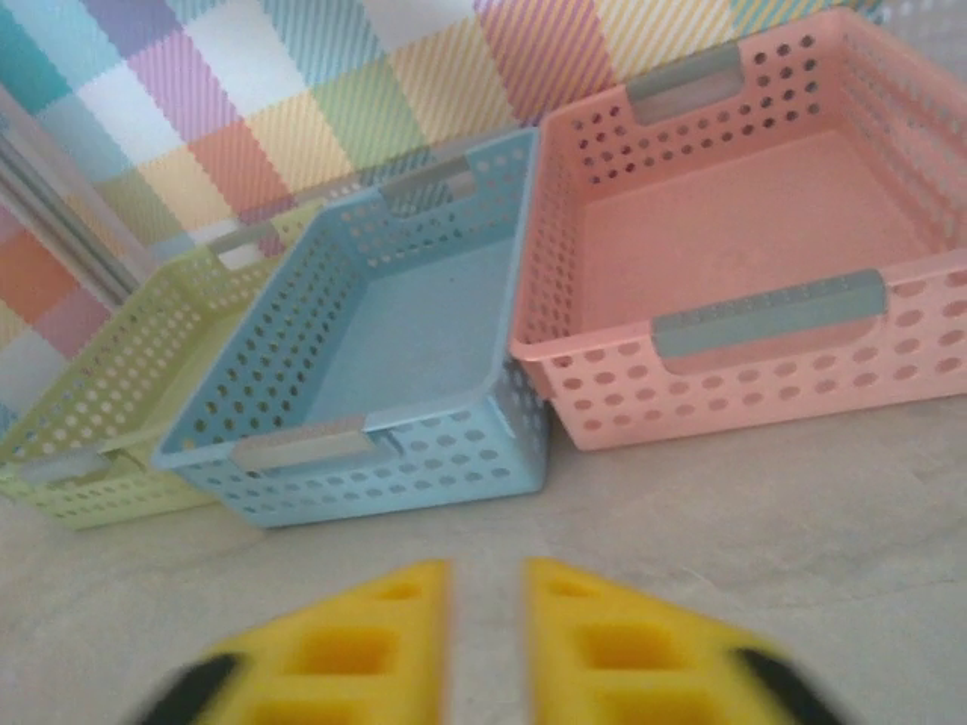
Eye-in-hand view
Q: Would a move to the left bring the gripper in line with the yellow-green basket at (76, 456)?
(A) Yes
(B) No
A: A
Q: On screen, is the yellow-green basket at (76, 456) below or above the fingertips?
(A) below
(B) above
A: B
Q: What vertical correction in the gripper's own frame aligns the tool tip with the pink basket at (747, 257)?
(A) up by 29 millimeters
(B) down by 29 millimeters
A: B
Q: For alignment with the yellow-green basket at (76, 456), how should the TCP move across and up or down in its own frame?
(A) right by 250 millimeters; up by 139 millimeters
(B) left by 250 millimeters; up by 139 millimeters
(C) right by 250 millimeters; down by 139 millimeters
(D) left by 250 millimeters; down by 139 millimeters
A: D
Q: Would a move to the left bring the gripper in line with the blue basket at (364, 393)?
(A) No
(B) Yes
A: B
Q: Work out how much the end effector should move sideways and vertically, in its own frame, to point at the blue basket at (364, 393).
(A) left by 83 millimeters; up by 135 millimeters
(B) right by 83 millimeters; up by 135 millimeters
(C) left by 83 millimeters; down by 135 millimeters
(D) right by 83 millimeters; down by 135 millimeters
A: C
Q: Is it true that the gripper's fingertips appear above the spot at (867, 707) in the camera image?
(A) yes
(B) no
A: A
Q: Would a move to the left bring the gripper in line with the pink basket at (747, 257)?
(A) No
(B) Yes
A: A
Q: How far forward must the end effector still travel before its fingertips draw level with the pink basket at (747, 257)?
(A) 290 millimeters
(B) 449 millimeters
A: A
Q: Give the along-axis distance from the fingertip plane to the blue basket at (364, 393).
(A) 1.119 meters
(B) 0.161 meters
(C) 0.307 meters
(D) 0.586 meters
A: C
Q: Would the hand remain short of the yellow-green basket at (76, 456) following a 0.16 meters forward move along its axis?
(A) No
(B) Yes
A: B
